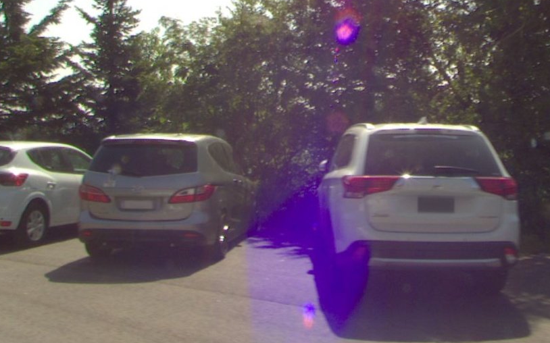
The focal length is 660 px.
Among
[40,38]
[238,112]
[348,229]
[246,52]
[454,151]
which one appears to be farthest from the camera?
[40,38]

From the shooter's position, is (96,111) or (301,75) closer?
(301,75)

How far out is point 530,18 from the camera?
39.6 feet

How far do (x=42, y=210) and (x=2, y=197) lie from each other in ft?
2.28

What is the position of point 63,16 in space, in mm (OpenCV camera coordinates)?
(-7696, -5494, 24616)

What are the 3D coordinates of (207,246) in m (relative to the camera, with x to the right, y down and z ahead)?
(-0.83, 0.90, 8.52)

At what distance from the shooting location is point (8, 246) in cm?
988

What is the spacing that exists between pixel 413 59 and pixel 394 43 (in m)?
1.75

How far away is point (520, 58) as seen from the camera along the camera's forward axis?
1223cm

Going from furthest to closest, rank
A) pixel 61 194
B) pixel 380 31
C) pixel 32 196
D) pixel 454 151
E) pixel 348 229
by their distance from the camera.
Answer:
pixel 380 31 > pixel 61 194 > pixel 32 196 > pixel 454 151 > pixel 348 229

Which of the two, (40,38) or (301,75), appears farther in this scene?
(40,38)

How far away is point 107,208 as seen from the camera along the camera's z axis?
26.9ft

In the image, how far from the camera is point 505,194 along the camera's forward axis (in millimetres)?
5781

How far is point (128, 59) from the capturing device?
79.9 ft

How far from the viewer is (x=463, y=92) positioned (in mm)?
12545

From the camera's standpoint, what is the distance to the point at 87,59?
80.2 ft

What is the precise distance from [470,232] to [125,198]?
13.9ft

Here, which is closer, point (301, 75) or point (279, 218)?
point (279, 218)

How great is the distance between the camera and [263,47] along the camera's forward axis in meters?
14.4

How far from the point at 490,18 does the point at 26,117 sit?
16.5m

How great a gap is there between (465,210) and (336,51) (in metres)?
8.15

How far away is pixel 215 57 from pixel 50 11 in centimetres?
1054

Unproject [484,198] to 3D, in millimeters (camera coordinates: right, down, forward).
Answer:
(1877, 231, 5857)
